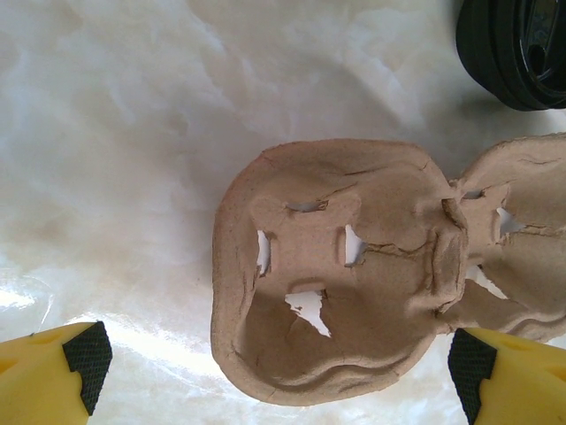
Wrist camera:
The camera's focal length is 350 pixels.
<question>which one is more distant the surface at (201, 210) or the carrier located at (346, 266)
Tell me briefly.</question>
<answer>That's the carrier located at (346, 266).</answer>
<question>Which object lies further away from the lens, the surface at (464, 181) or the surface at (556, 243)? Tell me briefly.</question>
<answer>The surface at (556, 243), I'd say.</answer>
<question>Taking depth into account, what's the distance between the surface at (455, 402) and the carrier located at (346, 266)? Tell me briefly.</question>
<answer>Best guess: 13.6 centimeters.</answer>
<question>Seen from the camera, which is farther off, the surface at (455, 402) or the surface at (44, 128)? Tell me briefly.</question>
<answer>The surface at (455, 402) is deeper.</answer>
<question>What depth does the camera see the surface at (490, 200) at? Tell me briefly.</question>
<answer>20.8 centimeters.</answer>
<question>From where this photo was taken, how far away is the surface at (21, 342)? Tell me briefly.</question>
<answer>Roughly 7.9 centimeters.</answer>
